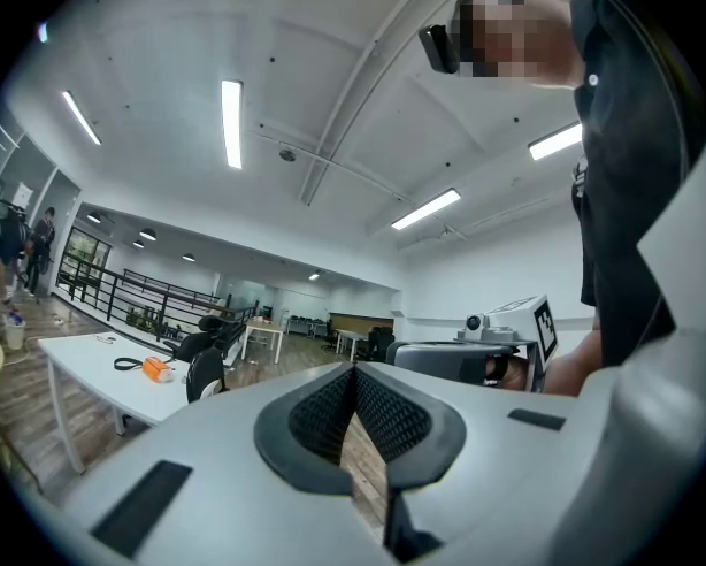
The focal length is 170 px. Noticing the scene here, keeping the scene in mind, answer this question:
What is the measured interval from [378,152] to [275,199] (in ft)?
7.332

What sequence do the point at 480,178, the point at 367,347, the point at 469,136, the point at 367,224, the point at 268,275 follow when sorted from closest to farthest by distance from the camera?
the point at 469,136, the point at 480,178, the point at 367,224, the point at 367,347, the point at 268,275

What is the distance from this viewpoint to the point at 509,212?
200.5 centimetres

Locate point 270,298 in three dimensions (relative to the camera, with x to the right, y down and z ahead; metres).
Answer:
(-3.007, 0.579, 5.989)

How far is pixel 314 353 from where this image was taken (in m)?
5.018

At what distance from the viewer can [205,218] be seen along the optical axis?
2516mm

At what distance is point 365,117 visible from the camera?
4.904ft

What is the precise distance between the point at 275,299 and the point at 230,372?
12.150 ft

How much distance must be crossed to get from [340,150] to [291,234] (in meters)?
1.836

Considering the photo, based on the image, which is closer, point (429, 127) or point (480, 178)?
point (429, 127)

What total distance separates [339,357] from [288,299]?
269.2 cm

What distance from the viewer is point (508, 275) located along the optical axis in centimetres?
221.3

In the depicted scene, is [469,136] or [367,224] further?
[367,224]

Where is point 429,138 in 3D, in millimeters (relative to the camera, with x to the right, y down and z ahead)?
(975, -1831, 1701)

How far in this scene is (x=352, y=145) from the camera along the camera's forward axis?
6.225ft

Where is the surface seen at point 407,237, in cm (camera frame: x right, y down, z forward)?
(133.7, -111.1, 405.2)

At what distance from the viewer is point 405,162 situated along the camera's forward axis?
215.9cm

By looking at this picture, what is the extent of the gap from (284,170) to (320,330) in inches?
216.04

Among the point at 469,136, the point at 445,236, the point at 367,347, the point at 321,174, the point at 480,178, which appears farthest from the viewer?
the point at 367,347

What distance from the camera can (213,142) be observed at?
6.457 feet

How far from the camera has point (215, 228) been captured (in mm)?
2598

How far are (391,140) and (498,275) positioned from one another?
264.2 centimetres

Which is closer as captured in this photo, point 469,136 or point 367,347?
point 469,136
